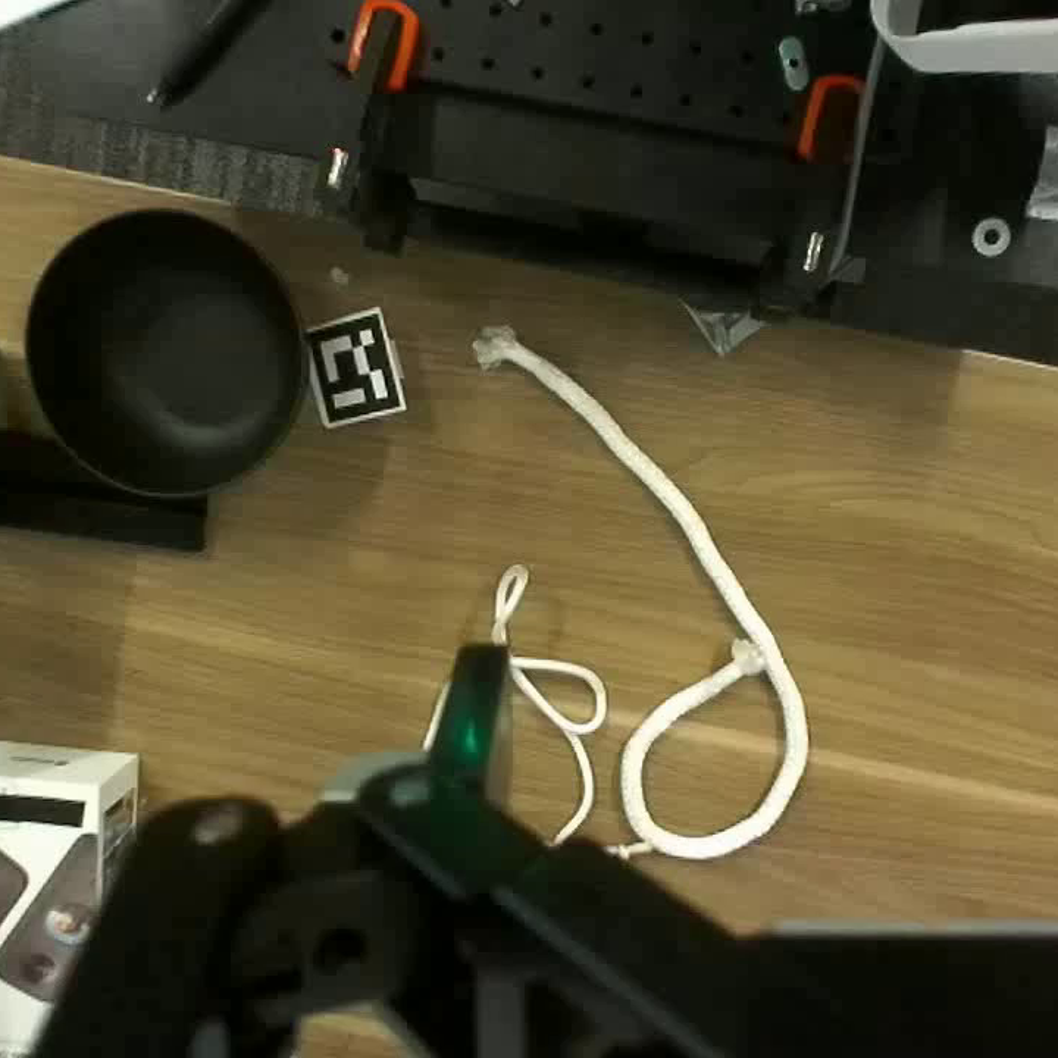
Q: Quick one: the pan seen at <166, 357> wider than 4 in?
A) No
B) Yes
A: B
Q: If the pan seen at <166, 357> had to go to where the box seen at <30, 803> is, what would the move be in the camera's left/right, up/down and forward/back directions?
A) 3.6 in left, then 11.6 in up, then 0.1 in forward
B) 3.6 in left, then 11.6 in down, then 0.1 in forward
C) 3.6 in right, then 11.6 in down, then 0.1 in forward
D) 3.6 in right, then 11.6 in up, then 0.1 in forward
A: B
